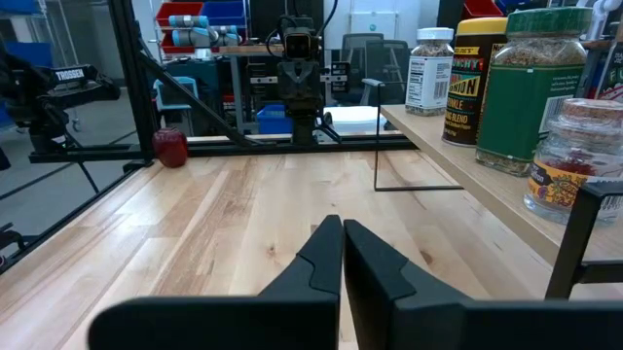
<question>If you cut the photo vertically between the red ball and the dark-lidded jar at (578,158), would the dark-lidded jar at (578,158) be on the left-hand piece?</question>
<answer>No.</answer>
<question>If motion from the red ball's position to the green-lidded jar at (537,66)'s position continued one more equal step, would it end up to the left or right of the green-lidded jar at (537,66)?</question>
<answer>Right.</answer>
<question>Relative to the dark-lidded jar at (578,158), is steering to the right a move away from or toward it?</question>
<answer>Toward.</answer>
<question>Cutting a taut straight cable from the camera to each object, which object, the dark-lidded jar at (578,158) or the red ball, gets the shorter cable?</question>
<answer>The dark-lidded jar.</answer>
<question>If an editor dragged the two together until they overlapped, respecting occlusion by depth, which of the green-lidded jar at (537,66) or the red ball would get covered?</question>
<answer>The red ball.</answer>
